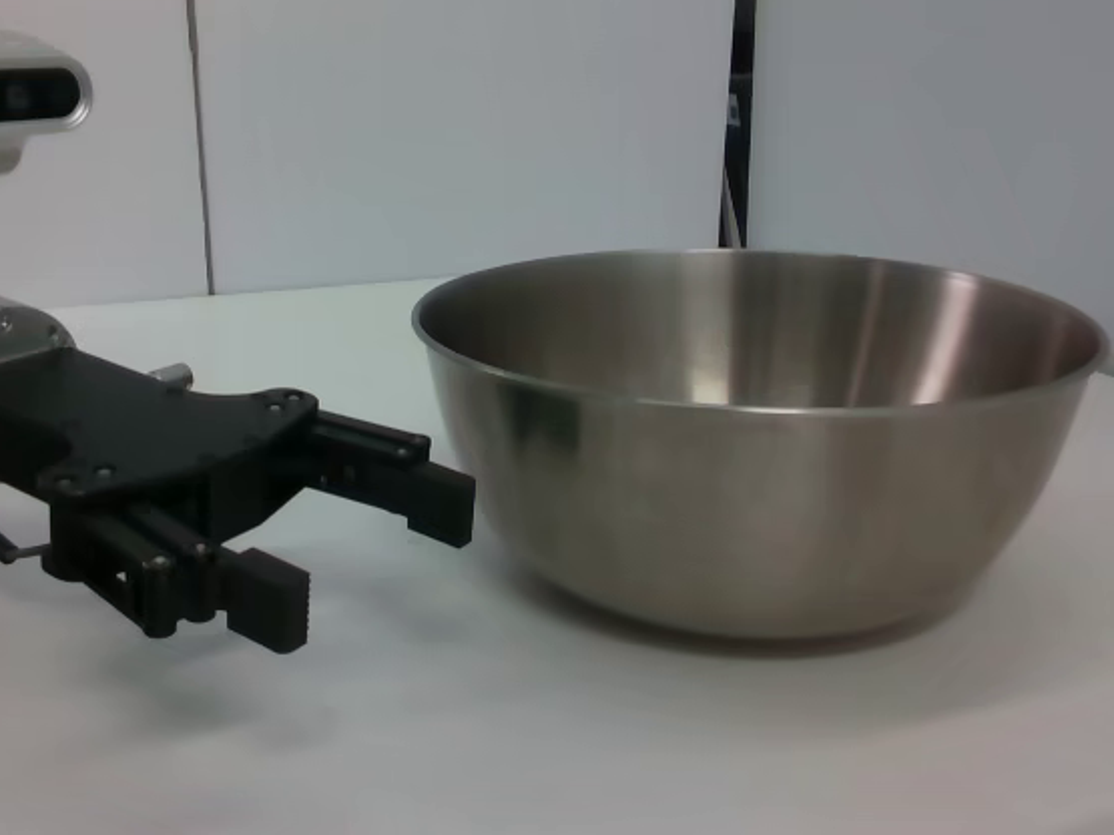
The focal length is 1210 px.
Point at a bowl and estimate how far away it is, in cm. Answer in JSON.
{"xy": [723, 442], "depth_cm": 37.0}
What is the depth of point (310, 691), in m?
0.41
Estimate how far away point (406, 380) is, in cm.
70.5
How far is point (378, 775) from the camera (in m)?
0.36
